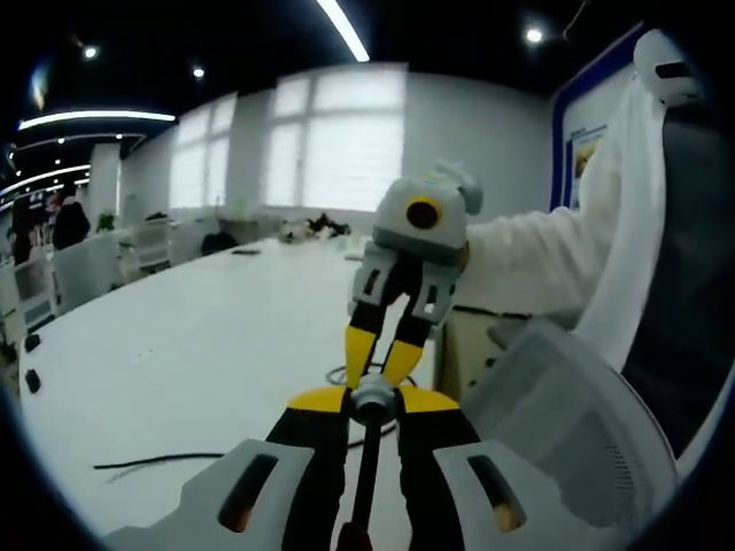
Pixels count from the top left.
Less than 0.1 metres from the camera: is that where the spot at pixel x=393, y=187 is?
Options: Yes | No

No

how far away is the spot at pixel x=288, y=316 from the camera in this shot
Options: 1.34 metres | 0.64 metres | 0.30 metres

0.64 metres

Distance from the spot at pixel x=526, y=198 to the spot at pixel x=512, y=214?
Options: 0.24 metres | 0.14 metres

0.24 metres

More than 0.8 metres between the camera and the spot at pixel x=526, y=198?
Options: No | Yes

Yes

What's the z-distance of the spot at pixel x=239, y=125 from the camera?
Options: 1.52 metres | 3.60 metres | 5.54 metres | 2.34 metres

2.34 metres

